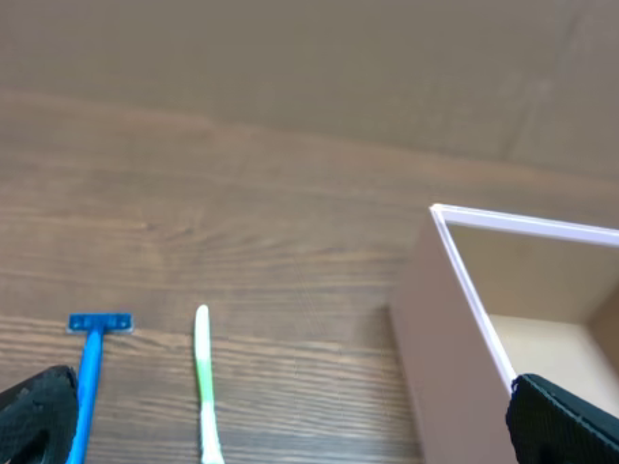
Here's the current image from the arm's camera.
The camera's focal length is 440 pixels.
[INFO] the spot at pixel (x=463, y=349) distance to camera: 24.8 cm
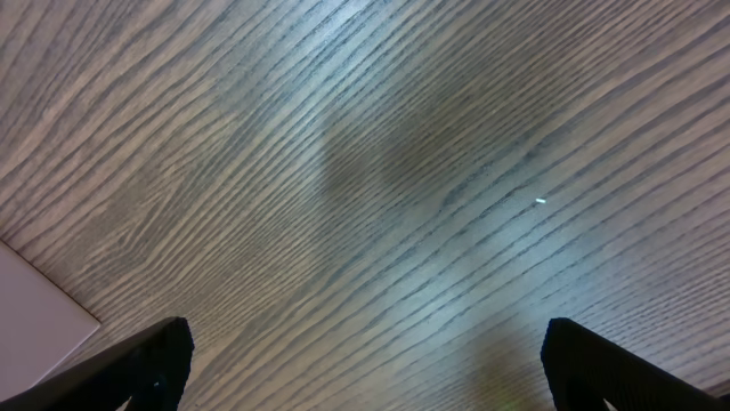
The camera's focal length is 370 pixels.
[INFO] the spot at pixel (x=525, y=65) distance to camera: 16.6 cm
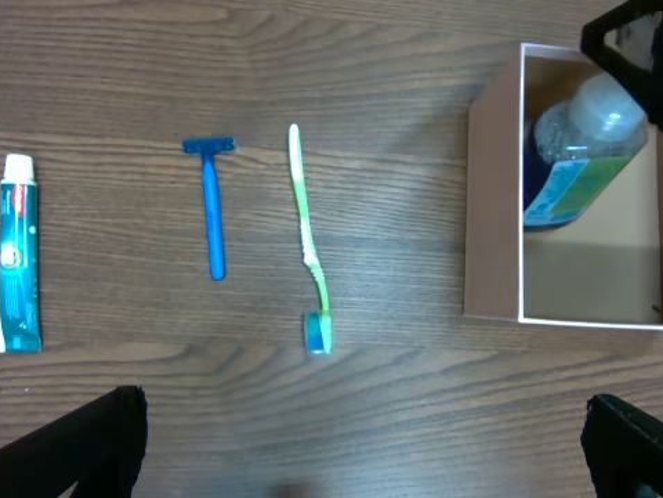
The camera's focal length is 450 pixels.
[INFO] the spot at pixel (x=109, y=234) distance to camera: 36.7 cm
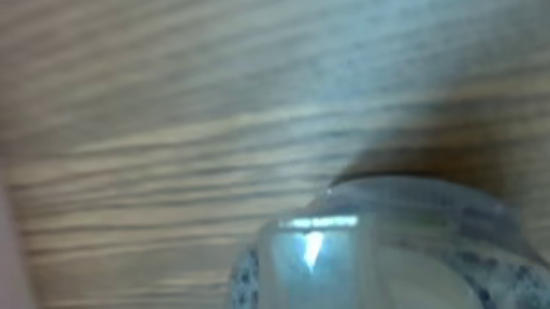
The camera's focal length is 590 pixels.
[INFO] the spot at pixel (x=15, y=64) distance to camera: 27.4 cm
